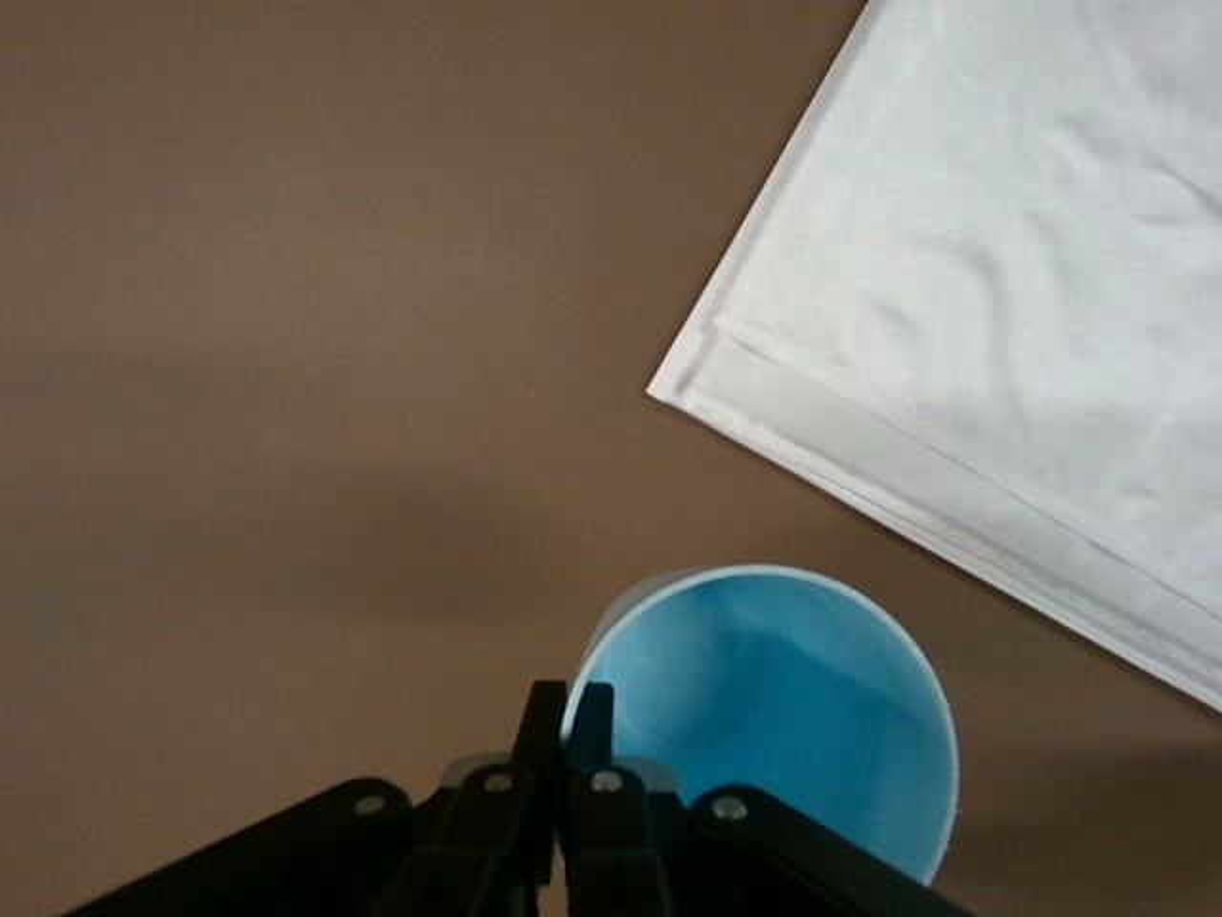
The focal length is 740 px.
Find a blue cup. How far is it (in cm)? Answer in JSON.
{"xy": [766, 677], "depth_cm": 20.1}
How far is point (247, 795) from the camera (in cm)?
38.8
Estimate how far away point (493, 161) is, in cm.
33.1
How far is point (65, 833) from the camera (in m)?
0.397
